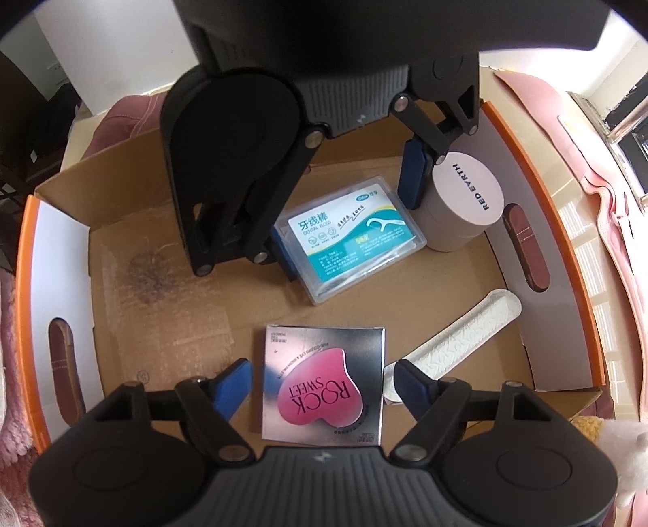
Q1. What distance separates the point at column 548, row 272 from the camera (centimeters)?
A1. 16.3 cm.

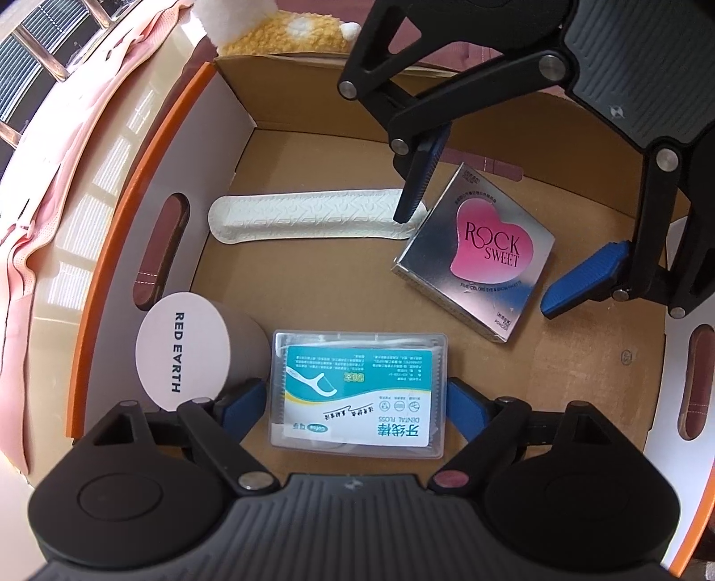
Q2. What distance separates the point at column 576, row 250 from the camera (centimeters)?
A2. 16.9 cm.

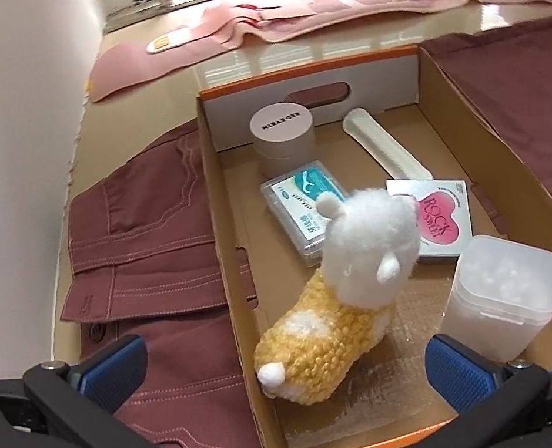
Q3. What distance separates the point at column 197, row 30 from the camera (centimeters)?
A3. 63.0 cm.

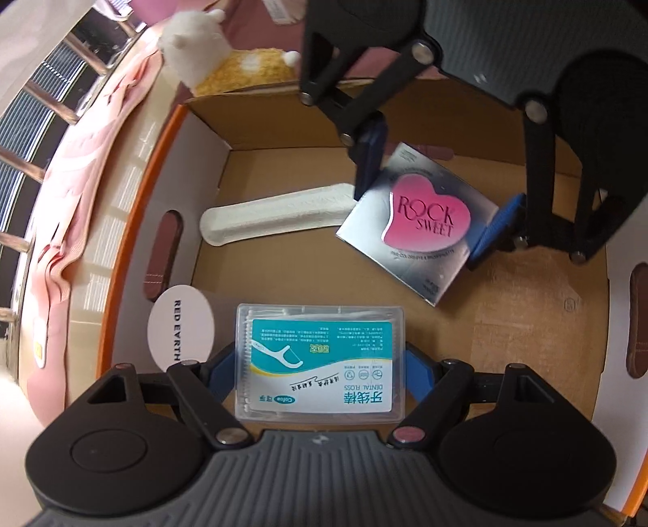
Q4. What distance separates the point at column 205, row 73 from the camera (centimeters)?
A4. 20.4 cm.

